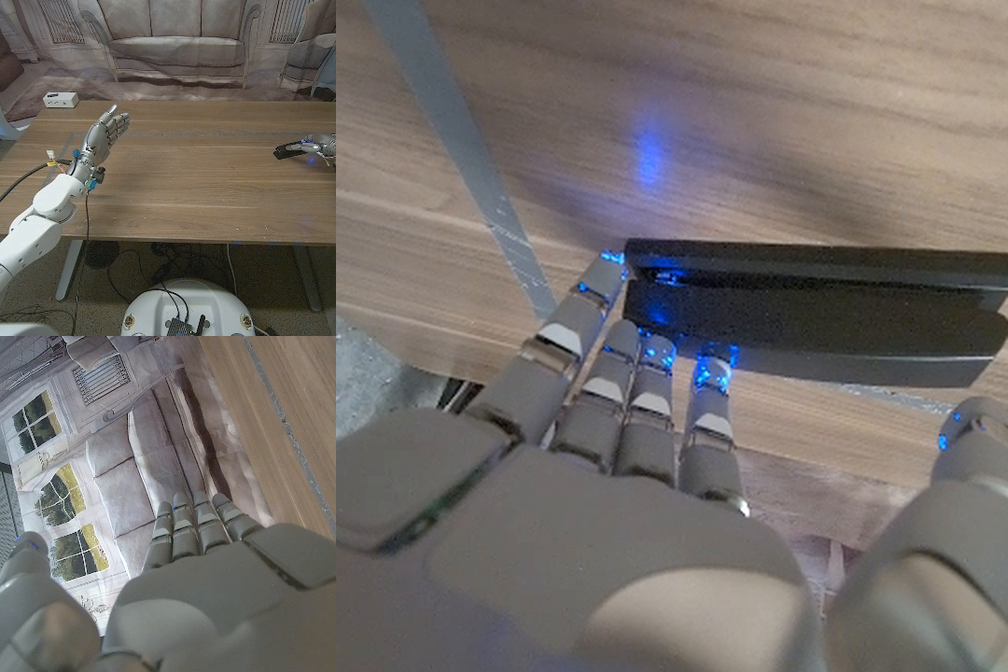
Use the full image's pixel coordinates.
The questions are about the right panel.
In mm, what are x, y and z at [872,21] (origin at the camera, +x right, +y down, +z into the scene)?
(40, -57, 94)

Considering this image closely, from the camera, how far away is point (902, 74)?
10.0 centimetres

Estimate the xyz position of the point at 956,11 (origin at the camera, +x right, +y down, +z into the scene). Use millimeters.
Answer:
(54, -56, 89)

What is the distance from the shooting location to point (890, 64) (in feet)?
0.33

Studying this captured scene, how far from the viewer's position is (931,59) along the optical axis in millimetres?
97

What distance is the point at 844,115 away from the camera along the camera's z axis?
0.11m

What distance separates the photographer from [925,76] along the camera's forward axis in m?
0.10

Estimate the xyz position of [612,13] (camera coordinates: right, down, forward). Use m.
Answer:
(-0.013, -0.065, 0.107)

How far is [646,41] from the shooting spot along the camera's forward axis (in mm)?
110

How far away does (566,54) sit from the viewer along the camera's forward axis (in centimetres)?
11.8

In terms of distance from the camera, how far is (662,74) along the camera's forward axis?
11.5cm

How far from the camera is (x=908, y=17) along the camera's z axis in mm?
92
